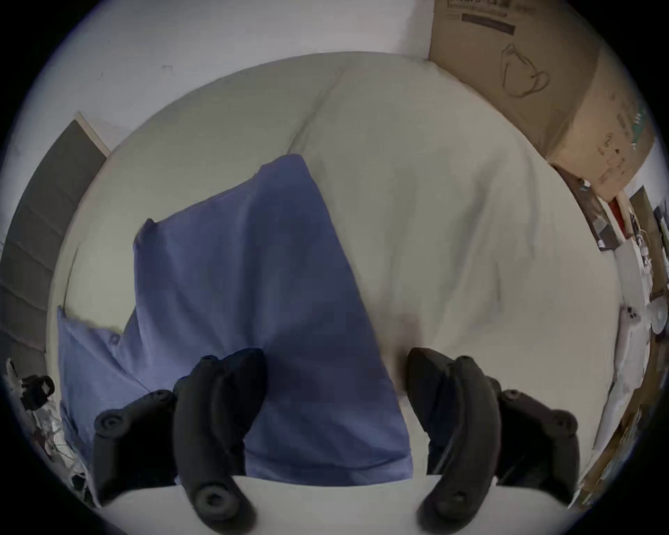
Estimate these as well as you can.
Which is nearer to the camera, would you say: the spot at pixel [231, 119] or the spot at pixel [264, 180]?
(1) the spot at pixel [264, 180] (2) the spot at pixel [231, 119]

1

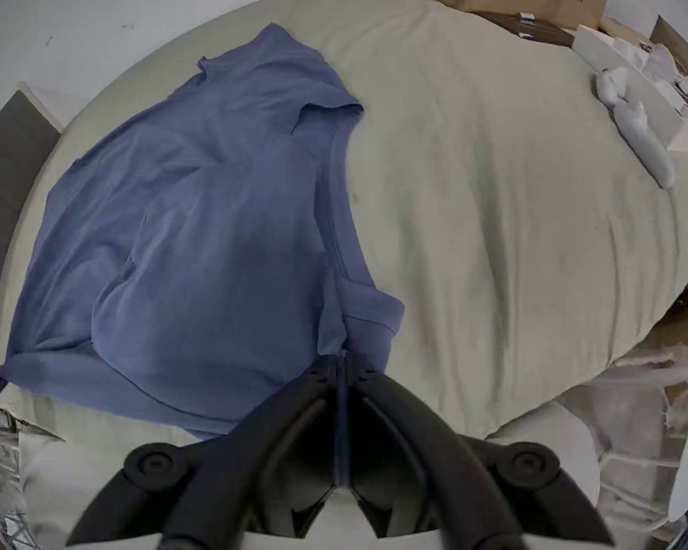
Which is nearer to the camera, would you say: the spot at pixel [311, 196] or the spot at pixel [333, 30]?
(1) the spot at pixel [333, 30] (2) the spot at pixel [311, 196]

2

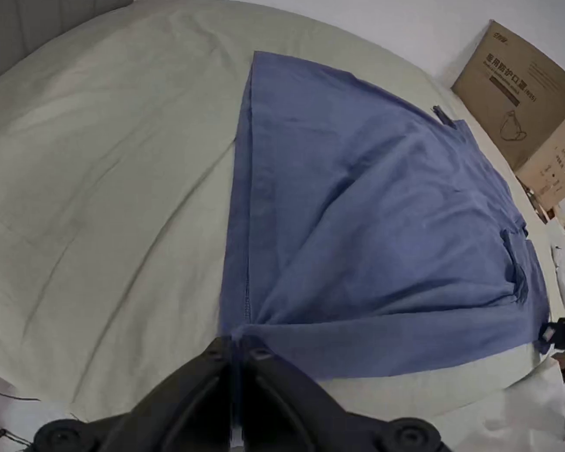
Which is nearer to the camera, would you say: the spot at pixel [289, 322] or the spot at pixel [390, 198]?
(1) the spot at pixel [390, 198] (2) the spot at pixel [289, 322]

2

